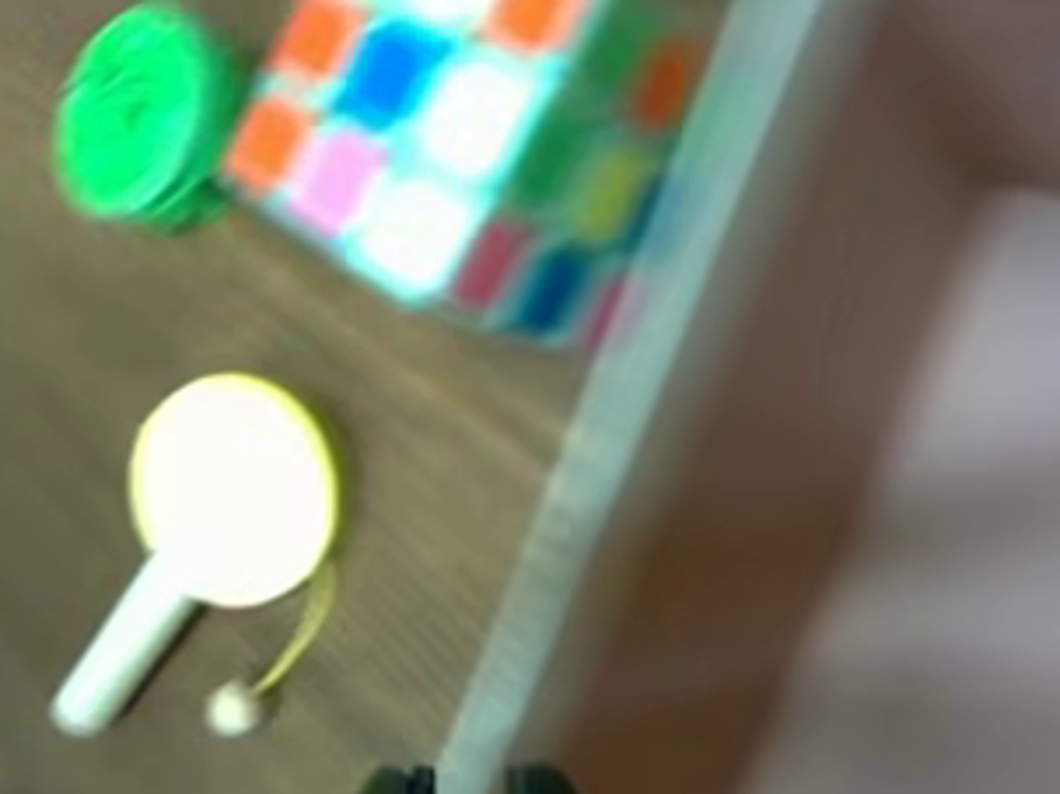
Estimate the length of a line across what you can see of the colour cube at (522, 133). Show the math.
Physical size ≈ 7.0 cm
Endpoints: (278, 38), (656, 186)
Apparent size = √((656 − 278)² + (186 − 38)²) = 406 px
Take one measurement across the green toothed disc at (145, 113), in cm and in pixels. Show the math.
Physical size ≈ 5.3 cm
Endpoints: (130, 222), (161, 3)
Apparent size = √((161 − 130)² + (222 − 3)²) = 221 px
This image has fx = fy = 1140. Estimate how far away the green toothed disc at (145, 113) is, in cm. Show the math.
Distance = focal length × physical size ÷ apparent size = 1140 × 5.3 ÷ 221 = 27.3 cm
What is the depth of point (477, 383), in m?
0.233
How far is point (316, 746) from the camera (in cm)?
24.5
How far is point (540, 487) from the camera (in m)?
0.222
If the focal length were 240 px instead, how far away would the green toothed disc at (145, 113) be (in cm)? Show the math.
Distance = focal length × physical size ÷ apparent size = 240 × 5.3 ÷ 221 = 5.8 cm
